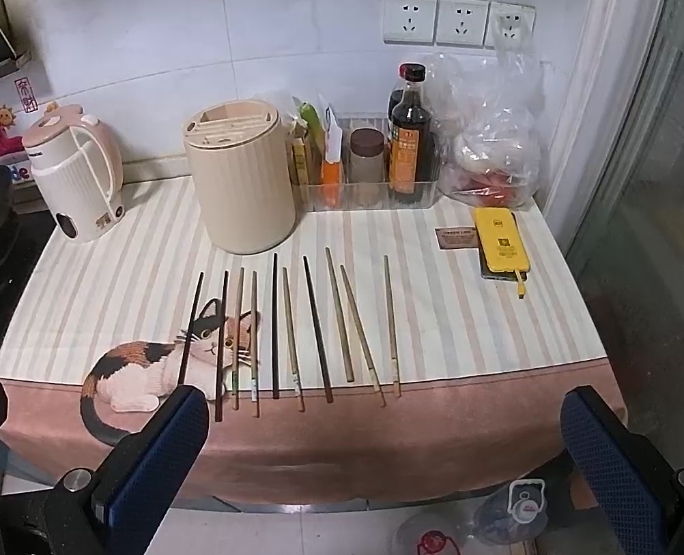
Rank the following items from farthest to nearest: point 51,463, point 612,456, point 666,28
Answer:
point 51,463, point 666,28, point 612,456

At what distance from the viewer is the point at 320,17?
21.50 inches

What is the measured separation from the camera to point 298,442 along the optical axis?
43.3cm

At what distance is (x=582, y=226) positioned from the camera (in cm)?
66.8

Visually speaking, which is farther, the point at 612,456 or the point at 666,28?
the point at 666,28

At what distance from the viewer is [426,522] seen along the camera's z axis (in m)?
0.769

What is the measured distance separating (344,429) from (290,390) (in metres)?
0.080

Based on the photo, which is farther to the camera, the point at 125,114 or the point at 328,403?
the point at 125,114

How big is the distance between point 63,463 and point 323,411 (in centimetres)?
41.3

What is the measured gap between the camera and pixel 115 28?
1.710 feet

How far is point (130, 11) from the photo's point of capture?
503 millimetres

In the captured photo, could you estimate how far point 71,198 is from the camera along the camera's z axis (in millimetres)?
584

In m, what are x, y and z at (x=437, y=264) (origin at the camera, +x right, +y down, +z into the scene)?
(0.136, -0.019, 0.591)

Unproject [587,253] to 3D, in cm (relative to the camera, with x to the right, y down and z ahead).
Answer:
(45.6, -4.4, 68.7)

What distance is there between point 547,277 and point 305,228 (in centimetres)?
37.6

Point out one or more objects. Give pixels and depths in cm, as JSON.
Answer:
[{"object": "plastic bag", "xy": [491, 145], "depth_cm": 56.5}]

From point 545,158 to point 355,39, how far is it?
36.3cm

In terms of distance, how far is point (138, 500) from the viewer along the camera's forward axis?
0.074 m
